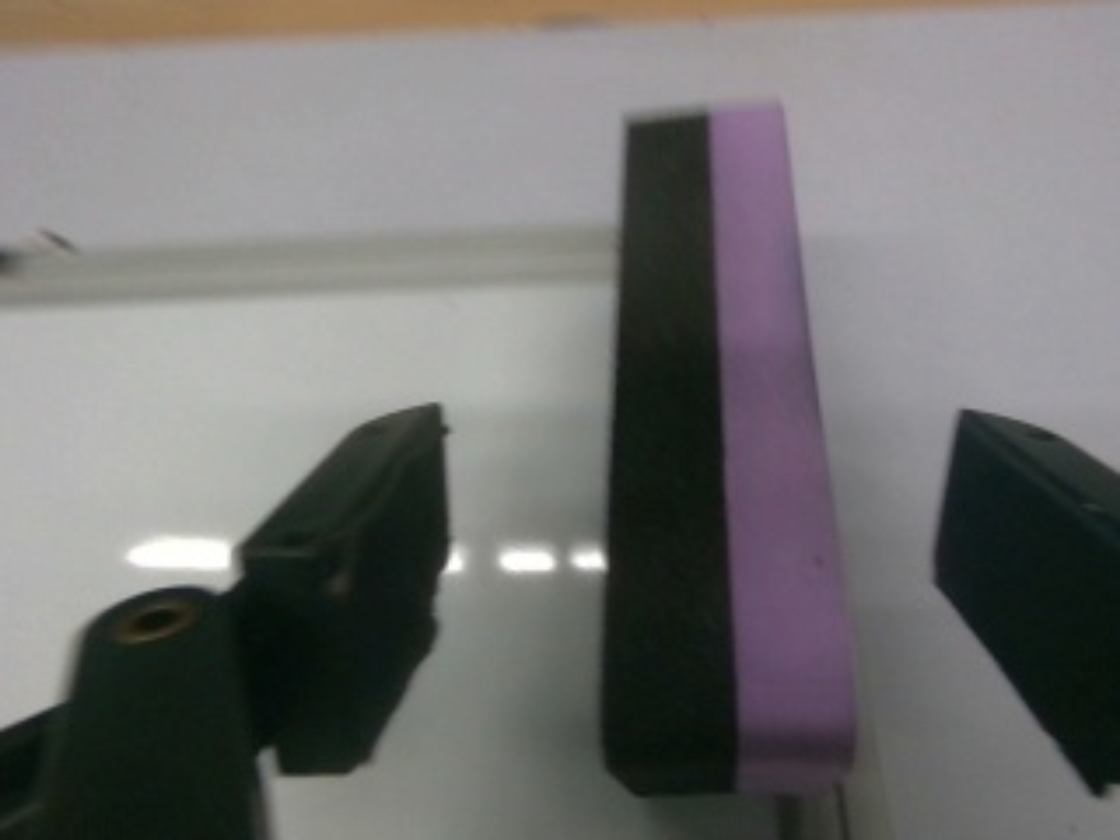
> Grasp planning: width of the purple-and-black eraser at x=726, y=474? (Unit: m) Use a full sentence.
The purple-and-black eraser at x=726, y=474 is approximately 0.028 m in width.
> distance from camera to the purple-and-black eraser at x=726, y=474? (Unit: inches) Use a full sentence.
The z-distance from the camera to the purple-and-black eraser at x=726, y=474 is 3.8 in.
